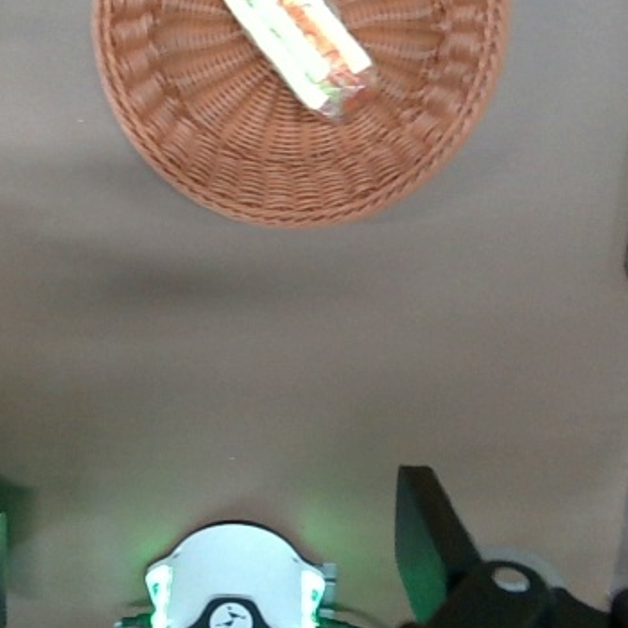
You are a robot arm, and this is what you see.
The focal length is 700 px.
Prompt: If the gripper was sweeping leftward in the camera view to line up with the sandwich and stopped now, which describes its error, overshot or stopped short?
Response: Overshot.

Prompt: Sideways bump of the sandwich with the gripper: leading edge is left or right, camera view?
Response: Right.

